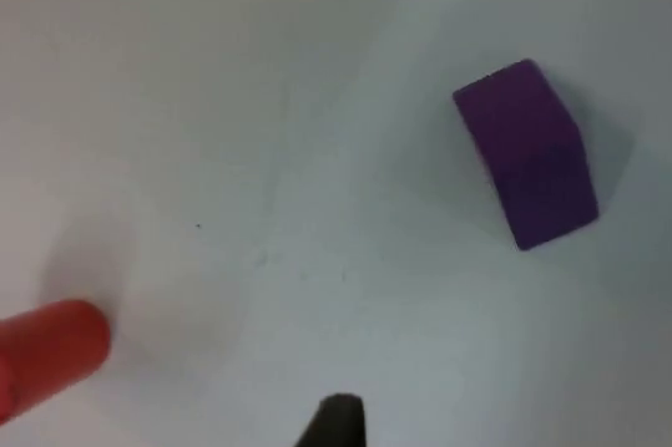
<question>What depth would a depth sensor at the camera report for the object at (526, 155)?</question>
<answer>224mm</answer>
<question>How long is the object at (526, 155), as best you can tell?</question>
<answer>59mm</answer>
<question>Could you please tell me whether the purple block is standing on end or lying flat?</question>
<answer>It looks to be lying flat.</answer>
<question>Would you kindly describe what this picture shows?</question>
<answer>A purple block and a rounded red object, partly cut off at the left edge, rest on a pale, slightly marked surface, with a dark tip poking in at the bottom.</answer>
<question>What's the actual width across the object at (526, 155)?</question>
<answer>29mm</answer>
